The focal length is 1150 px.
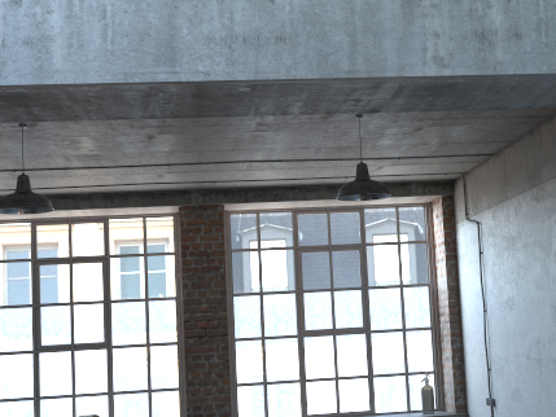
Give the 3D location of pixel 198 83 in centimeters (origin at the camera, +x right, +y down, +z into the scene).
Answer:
(-46, -73, 679)

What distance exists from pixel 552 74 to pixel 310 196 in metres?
8.27

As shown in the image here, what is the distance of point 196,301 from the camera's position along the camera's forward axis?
1488 centimetres

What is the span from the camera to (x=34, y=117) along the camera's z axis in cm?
757

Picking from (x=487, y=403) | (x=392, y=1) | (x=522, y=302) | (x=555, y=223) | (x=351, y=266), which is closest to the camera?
(x=392, y=1)

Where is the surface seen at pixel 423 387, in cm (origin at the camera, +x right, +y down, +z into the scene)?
(193, 239, 1523)

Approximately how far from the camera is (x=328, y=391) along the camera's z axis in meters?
15.6

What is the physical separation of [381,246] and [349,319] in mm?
1097

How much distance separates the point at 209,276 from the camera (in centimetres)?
1493

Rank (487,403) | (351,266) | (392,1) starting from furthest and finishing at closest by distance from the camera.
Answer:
1. (351,266)
2. (487,403)
3. (392,1)

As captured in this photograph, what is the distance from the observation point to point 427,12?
22.5 feet

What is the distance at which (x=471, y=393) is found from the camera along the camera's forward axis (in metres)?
14.6

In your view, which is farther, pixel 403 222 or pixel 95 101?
pixel 403 222

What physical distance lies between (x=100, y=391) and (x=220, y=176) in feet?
11.8

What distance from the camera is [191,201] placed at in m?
14.9

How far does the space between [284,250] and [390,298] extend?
1.61m

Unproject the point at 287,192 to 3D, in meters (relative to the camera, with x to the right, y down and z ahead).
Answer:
(0.13, -0.21, 15.02)

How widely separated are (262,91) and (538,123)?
4945 mm

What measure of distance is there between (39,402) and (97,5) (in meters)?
9.61

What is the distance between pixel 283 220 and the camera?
15858 mm

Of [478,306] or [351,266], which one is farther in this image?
[351,266]

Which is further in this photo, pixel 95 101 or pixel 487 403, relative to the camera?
pixel 487 403

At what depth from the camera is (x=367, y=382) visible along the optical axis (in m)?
15.7
